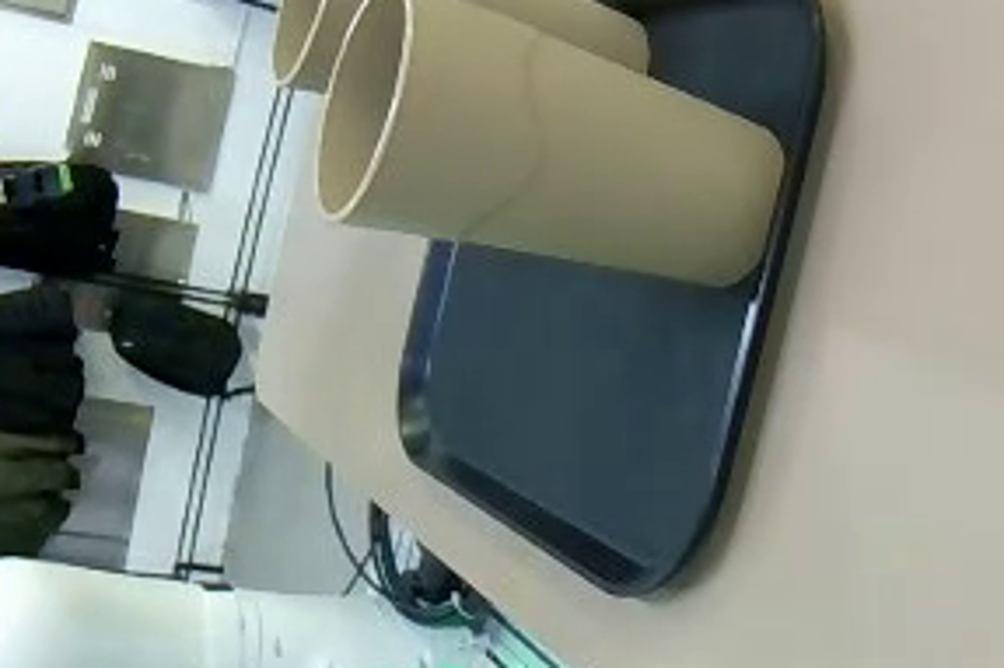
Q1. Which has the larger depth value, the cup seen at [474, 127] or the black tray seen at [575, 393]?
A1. the black tray

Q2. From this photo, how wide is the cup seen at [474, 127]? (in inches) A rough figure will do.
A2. 3 in

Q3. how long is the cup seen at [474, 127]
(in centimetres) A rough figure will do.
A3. 17 cm

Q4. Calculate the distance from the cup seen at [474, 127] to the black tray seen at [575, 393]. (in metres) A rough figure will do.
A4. 0.21 m

